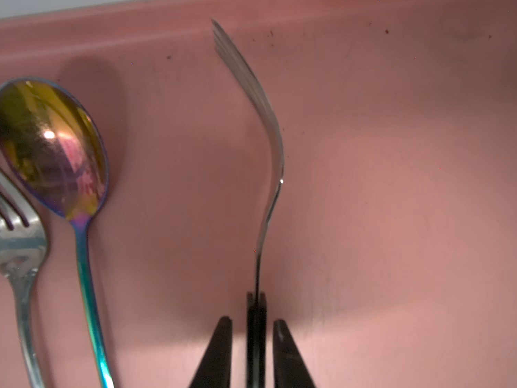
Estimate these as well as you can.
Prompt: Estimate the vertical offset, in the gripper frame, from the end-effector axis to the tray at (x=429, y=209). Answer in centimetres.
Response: up: 3.3 centimetres

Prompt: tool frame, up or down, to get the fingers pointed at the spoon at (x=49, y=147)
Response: up

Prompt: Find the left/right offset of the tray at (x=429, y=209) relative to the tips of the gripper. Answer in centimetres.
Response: right: 8.4 centimetres

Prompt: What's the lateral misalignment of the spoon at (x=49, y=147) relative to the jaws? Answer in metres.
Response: left: 0.080 metres

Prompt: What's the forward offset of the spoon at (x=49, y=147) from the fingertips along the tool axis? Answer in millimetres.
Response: ~27 millimetres

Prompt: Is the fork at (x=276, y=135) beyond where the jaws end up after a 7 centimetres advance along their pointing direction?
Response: no

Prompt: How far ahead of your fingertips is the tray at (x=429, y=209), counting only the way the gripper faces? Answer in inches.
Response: ~1.4 inches

